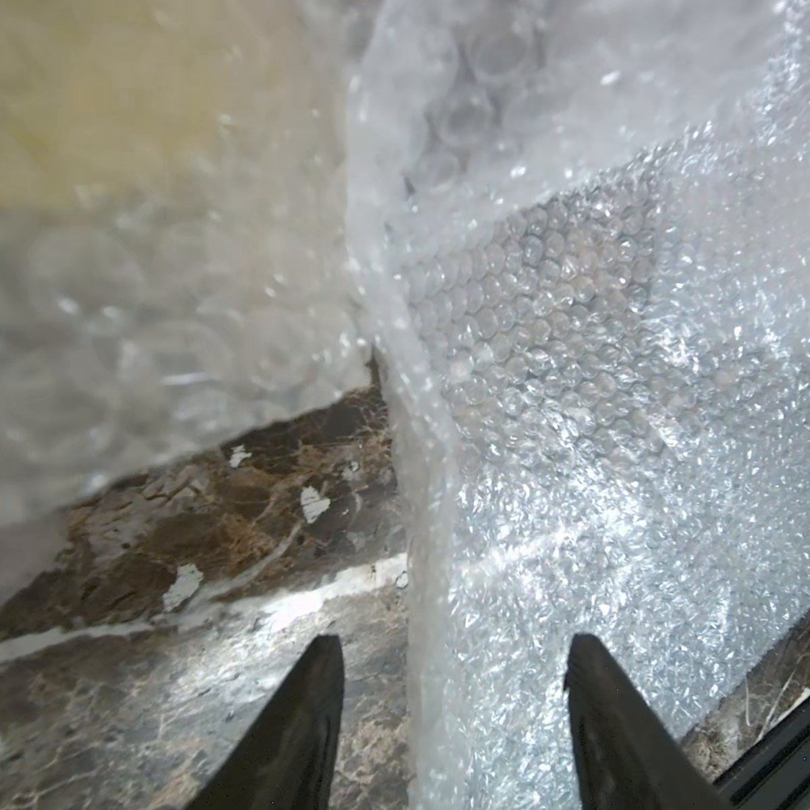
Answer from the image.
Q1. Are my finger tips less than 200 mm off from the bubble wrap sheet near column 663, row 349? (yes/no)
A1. yes

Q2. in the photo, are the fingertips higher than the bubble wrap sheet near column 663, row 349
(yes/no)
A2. no

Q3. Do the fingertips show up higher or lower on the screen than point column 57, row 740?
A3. higher

